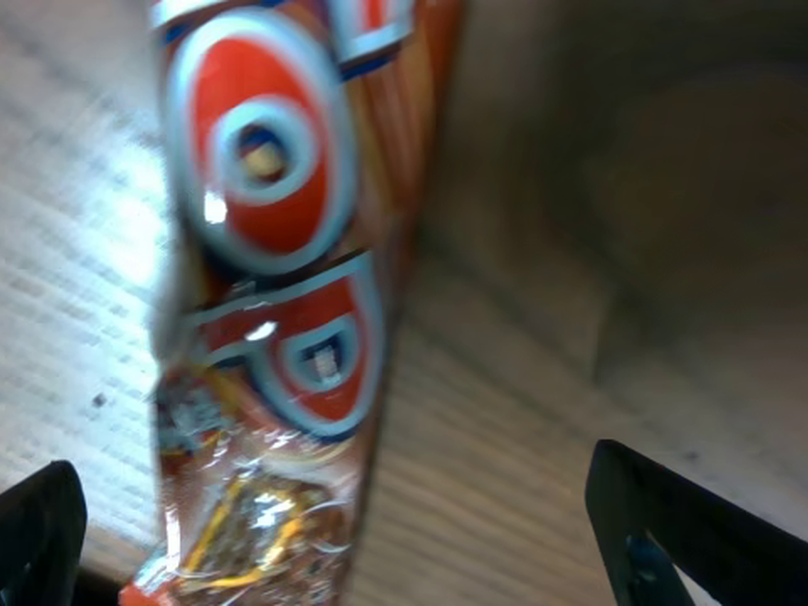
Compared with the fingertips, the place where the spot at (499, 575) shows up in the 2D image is lower.
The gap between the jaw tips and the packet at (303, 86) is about 0.067m.
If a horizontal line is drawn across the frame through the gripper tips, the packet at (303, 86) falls above it.
